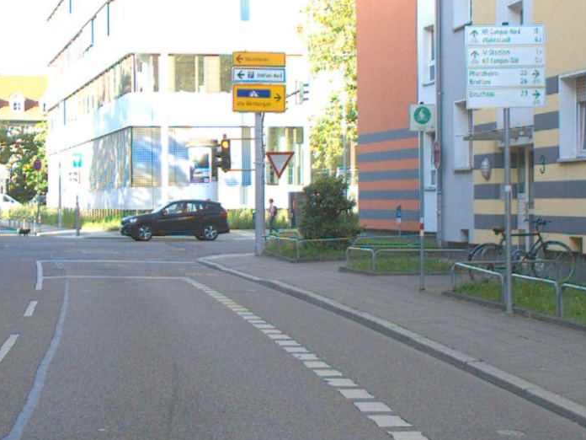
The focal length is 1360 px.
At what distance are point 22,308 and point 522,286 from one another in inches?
288

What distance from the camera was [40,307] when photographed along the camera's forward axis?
2014 cm

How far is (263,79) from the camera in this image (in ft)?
122

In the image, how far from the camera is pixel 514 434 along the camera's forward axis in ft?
30.1

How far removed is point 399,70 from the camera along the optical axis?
40.2m

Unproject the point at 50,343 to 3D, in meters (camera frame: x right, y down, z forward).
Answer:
(-2.64, 1.29, 14.74)

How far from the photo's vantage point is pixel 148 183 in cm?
7276

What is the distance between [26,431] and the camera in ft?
29.5

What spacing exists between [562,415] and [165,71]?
60029 millimetres

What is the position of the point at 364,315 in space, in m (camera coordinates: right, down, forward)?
(0.94, 1.21, 18.24)

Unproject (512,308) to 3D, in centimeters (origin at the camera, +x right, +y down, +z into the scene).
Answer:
(278, 107, 1756)

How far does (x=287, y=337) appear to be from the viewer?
51.2 ft

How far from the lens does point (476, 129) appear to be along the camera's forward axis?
27.2 metres

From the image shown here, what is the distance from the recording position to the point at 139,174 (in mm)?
72617
